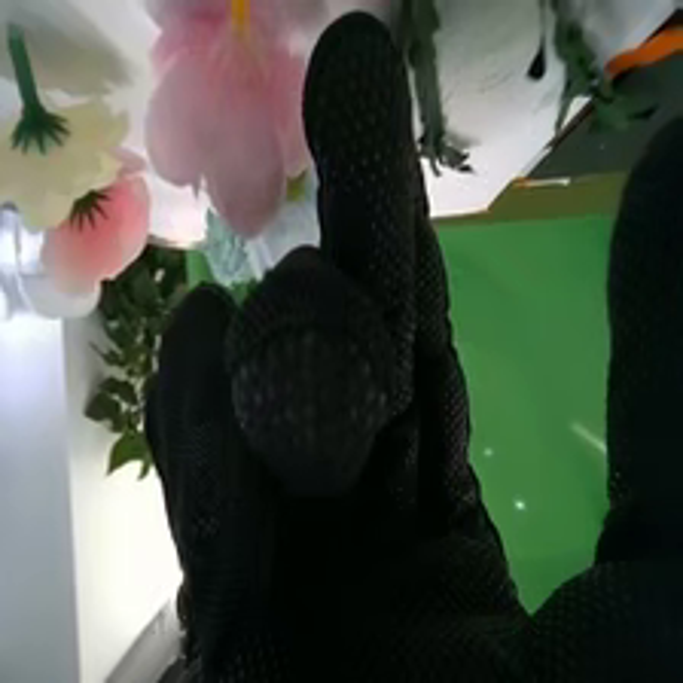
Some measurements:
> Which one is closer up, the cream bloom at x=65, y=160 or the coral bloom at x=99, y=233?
the cream bloom
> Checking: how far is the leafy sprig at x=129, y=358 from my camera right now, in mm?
about 2781 millimeters
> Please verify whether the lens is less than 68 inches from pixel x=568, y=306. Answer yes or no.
yes
